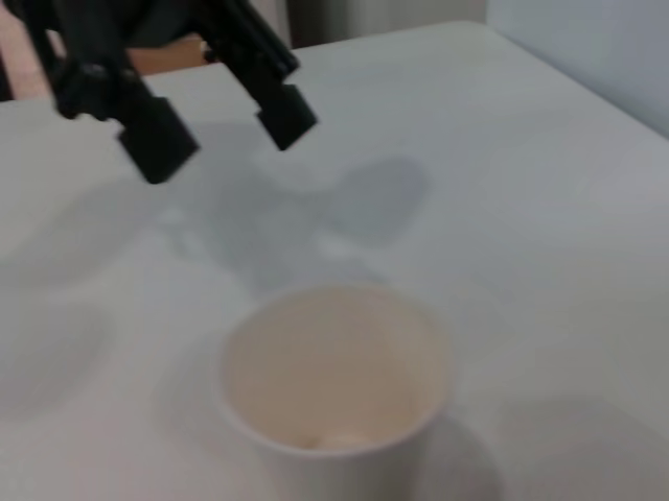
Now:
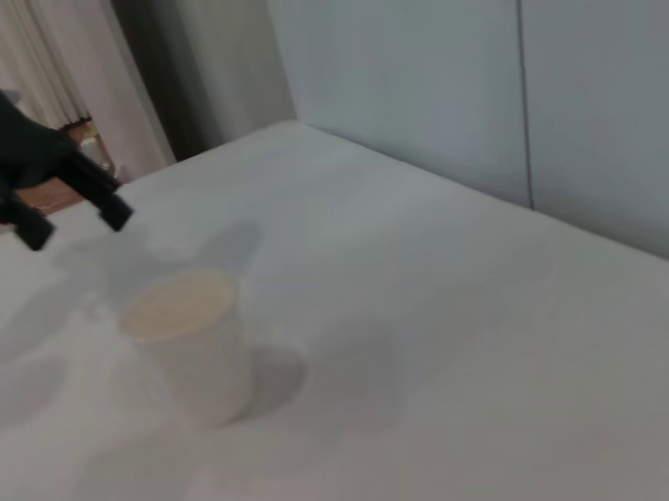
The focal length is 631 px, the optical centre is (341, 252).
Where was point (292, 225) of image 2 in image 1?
[476, 190]
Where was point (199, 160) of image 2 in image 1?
[343, 47]
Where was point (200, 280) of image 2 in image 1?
[377, 308]
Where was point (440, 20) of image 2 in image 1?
out of view
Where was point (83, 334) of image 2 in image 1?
[155, 286]
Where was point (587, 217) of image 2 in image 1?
out of view
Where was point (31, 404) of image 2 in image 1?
[59, 394]
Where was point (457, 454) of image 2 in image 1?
out of view
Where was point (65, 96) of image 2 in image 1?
out of view
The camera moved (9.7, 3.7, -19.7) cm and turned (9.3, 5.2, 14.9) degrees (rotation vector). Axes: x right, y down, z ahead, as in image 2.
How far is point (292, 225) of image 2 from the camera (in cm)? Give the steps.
In image 1: (476, 190)
Lens distortion: small
Without the rotation = (476, 190) rotated by (-9.3, -5.2, -14.9) degrees = (410, 267)
Disparity in x = 410 − 292 = 118 px
Pixels from centre = 410 − 341 = 69 px
Depth = (focal length × move right − pixels from centre × move ahead) / disparity = (631 × 9.7 − 69 × (-19.7)) / 118 = (6120.7 − (-1359.3)) / 118 = 7480 / 118 = 63.4 cm
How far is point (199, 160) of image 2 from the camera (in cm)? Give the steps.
In image 1: (343, 47)
Lens distortion: small
Without the rotation = (343, 47) rotated by (-9.3, -5.2, -14.9) degrees = (249, 167)
Disparity in x = 249 − 199 = 50 px
Pixels from centre = 249 − 341 = -92 px
Depth = (focal length × move right − pixels from centre × move ahead) / disparity = (631 × 9.7 − (-92) × (-19.7)) / 50 = (6120.7 − 1812.4) / 50 = 4308.3 / 50 = 86.2 cm
